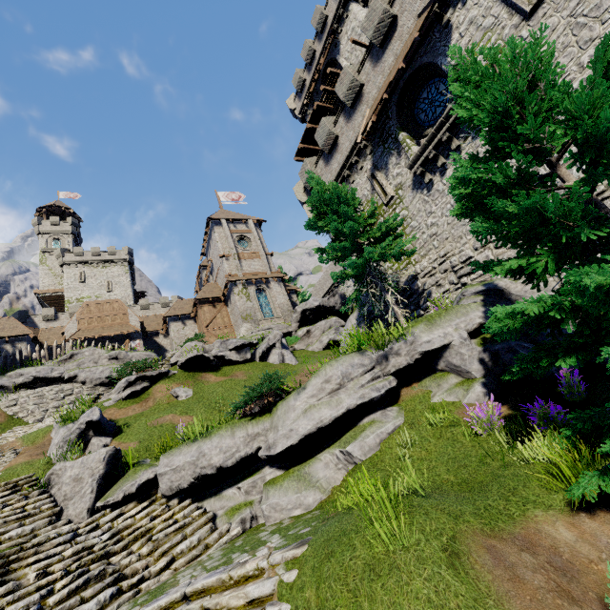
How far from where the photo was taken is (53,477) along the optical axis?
382 inches

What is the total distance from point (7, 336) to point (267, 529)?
33.0 metres

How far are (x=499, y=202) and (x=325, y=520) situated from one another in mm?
5604

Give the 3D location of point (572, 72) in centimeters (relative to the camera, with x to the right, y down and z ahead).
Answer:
(855, -742, 975)

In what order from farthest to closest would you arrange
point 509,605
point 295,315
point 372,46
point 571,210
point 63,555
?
point 295,315 > point 372,46 > point 63,555 > point 571,210 > point 509,605

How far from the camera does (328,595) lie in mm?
3340

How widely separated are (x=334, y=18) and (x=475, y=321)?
3075 centimetres

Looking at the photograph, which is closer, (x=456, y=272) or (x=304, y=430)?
(x=304, y=430)

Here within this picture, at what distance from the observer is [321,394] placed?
312 inches

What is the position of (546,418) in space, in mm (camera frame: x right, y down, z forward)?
(4264, 2010, 5383)

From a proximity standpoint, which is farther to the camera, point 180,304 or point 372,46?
point 180,304

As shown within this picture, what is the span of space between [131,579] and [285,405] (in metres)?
4.54

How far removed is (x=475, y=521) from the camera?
11.5 ft

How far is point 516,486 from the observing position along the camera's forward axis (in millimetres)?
4051

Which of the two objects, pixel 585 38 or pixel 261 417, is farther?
pixel 585 38

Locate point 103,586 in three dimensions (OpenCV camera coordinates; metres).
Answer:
(-3.83, 5.35, 5.79)

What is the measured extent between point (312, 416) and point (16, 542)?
25.4ft

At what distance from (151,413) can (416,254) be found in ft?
49.6

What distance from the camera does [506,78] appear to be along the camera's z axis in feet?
13.3

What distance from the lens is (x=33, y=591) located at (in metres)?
5.65

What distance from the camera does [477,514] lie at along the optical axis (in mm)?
3656

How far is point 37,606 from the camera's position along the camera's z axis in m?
5.22

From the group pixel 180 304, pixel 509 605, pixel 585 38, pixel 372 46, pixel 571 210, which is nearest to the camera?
pixel 509 605
